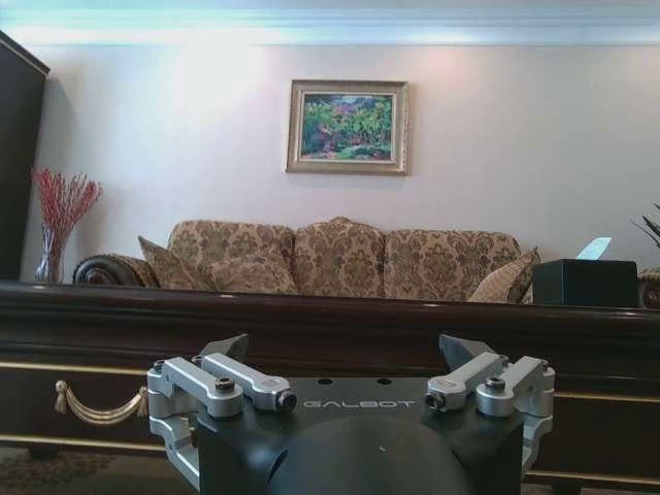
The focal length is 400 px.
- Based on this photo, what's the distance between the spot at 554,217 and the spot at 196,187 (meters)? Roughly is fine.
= 2.3
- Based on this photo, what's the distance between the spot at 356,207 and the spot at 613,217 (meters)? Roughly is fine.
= 1.6
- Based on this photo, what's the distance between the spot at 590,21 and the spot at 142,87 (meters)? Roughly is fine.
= 3.1
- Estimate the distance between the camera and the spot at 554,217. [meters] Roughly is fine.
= 2.5
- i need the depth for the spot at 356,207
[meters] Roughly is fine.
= 2.6
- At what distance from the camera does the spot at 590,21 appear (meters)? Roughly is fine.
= 2.7
